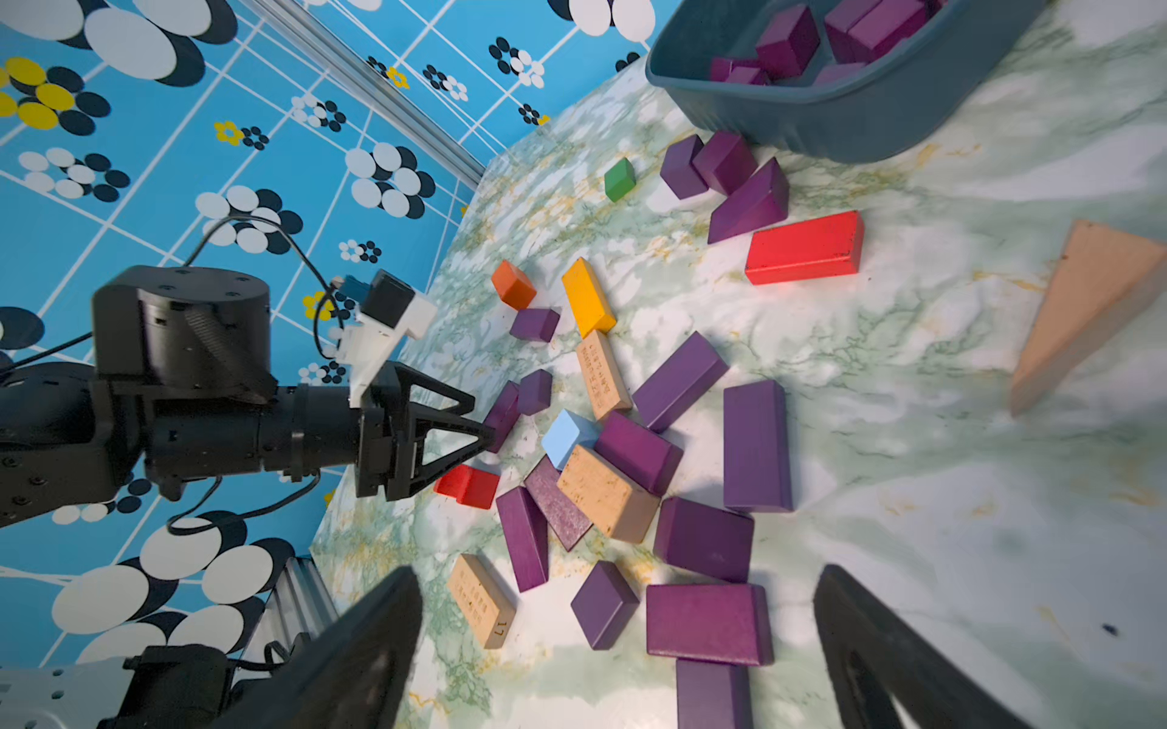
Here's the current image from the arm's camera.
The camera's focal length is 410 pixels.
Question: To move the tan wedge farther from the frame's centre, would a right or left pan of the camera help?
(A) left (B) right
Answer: (A)

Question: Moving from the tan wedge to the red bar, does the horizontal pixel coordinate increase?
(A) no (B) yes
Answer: (A)

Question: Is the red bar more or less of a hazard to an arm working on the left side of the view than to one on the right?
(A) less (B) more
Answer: (A)

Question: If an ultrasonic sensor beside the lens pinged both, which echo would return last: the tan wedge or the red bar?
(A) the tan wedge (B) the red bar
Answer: (B)

